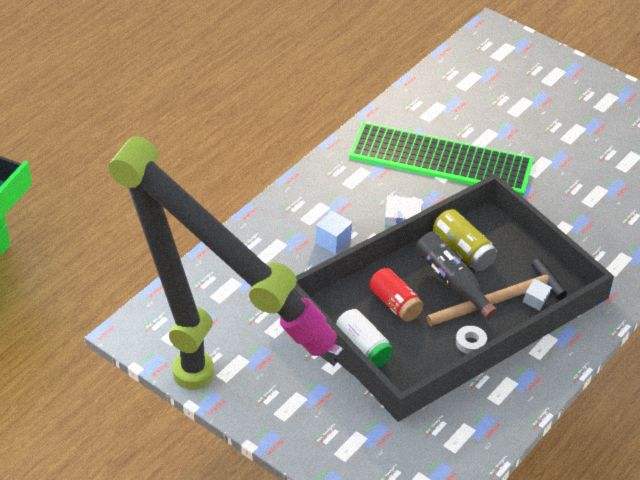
<question>Distance of the keyboard @ x=439, y=157 from the lens?
A: 6.50 metres
B: 3.56 metres</question>
<answer>B</answer>
<question>From the camera, how far is pixel x=316, y=302?
A: 0.59 metres
B: 1.84 metres
C: 1.05 metres
D: 3.24 metres</question>
<answer>D</answer>
<question>Estimate depth: the cube @ x=333, y=232.
A: 1.73 metres
B: 0.91 metres
C: 3.31 metres</question>
<answer>C</answer>
<question>How far back from pixel x=451, y=474 is pixel x=502, y=237 along the optical axis?
A: 0.69 metres
B: 0.46 metres
C: 0.31 metres</question>
<answer>B</answer>
<question>Which object, pixel x=193, y=80 or pixel x=373, y=281, has more distance to the camera?
A: pixel x=373, y=281
B: pixel x=193, y=80</question>
<answer>B</answer>
